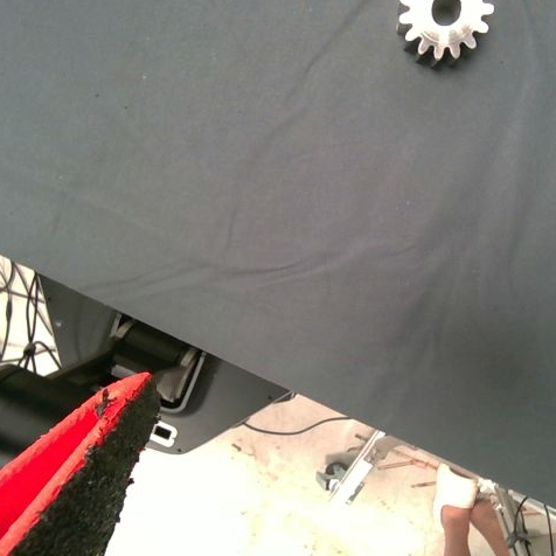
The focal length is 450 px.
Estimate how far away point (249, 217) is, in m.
0.309
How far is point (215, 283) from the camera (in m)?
0.321
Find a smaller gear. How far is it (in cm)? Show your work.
Position in the image: (425, 35)
Edges: (398, 30), (486, 30)
Span in pixels = 486 - 398 = 88 px
Real span ≈ 5.2 cm
Distance = focal length · real span / span in pixels = 450 · 5.2 / 88 = 26.6 cm
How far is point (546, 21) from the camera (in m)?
0.270
